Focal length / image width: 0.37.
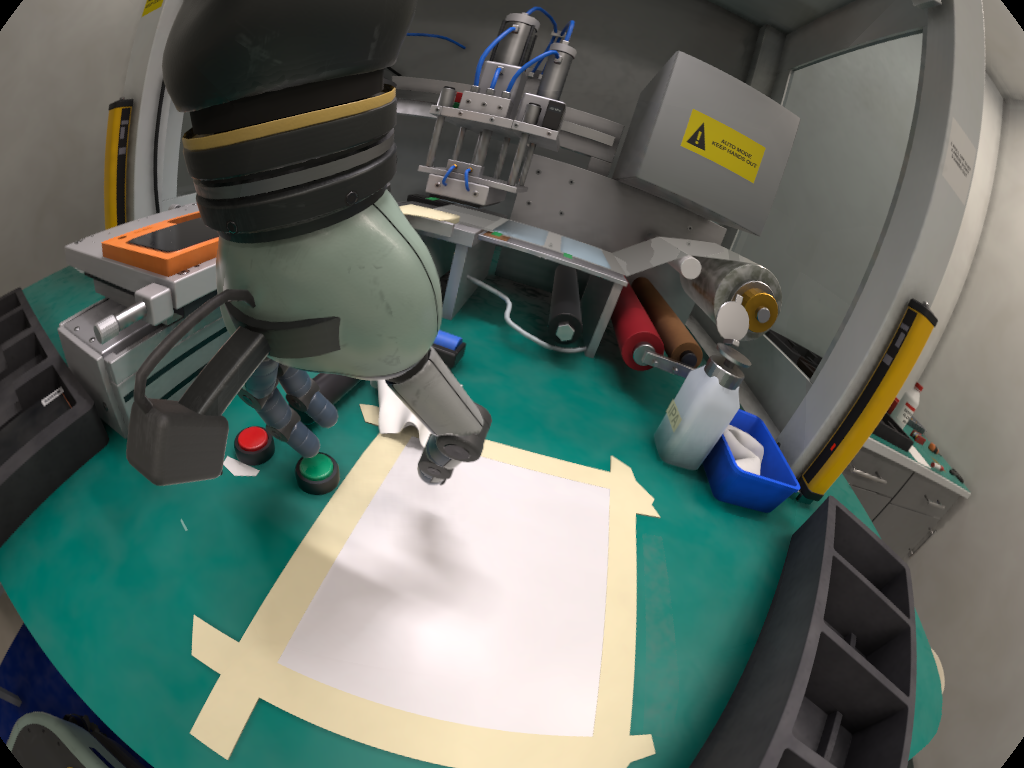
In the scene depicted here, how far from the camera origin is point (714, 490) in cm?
31.0

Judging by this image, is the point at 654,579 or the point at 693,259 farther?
the point at 693,259

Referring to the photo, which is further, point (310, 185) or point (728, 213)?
point (728, 213)

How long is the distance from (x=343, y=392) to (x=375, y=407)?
0.097ft

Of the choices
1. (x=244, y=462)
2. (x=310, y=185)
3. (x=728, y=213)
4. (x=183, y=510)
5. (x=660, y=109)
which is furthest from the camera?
(x=728, y=213)

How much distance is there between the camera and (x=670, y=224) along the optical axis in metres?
0.591

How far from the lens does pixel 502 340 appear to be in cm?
46.2

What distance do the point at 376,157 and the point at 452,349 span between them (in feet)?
0.964

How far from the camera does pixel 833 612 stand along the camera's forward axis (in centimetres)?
18.5

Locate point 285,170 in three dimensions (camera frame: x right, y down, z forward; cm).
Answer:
(-4.8, -4.6, 6.1)

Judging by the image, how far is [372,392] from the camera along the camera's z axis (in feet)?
1.015

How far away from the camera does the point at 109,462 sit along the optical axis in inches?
5.89

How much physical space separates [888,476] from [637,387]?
97.5 centimetres

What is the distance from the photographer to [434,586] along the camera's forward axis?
0.602 feet

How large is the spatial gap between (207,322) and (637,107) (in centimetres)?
69.8

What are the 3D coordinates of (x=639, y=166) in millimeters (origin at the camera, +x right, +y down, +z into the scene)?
(155, -265, 386)

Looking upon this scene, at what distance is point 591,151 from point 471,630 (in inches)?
27.72

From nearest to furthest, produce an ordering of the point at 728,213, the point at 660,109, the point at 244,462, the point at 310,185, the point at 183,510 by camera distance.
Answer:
the point at 310,185
the point at 183,510
the point at 244,462
the point at 660,109
the point at 728,213

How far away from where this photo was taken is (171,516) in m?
0.150

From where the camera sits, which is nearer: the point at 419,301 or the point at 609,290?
the point at 419,301

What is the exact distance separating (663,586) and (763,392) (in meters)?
0.446

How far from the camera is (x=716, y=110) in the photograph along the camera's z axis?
0.327m

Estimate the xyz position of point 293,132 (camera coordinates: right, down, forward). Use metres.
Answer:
(-0.044, -0.050, 0.054)
